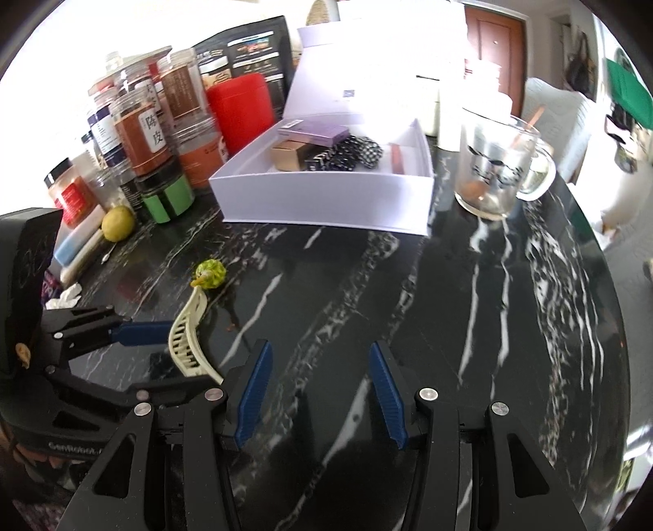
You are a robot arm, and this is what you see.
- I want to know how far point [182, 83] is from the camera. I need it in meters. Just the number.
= 0.221
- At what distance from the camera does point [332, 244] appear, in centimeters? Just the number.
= 22.5
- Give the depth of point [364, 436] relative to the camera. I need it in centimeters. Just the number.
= 12.2
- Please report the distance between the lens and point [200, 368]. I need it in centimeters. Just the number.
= 14.3
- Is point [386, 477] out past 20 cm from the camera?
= no
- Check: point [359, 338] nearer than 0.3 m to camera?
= yes
